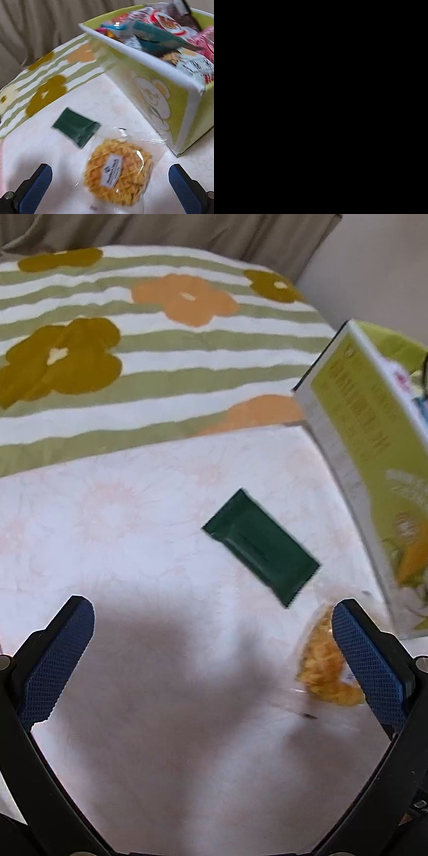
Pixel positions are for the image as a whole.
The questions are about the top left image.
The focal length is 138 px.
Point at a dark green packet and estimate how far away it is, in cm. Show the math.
Location: (76, 127)
Edges: (67, 137), (83, 116)
Span in pixels = sqrt((83 - 67)**2 + (137 - 116)**2) = 26 px
True span ~ 5.6 cm
Distance = focal length * true span / span in pixels = 138 * 5.6 / 26 = 29.7 cm
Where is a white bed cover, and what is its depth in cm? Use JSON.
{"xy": [68, 197], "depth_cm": 21.3}
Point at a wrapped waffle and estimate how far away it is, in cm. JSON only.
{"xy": [118, 172], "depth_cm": 20.0}
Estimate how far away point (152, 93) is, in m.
0.15
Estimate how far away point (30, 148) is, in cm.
29.1
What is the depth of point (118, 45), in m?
0.14
